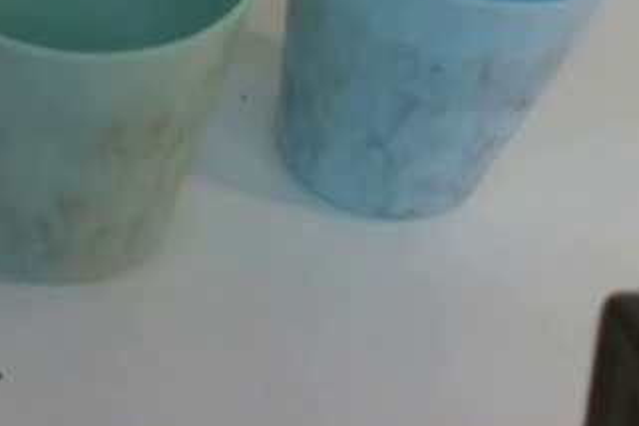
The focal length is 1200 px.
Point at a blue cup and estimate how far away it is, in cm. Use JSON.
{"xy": [444, 12], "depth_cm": 26.3}
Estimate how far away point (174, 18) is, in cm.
29.2
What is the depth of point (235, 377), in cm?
28.8
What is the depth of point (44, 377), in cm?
28.0
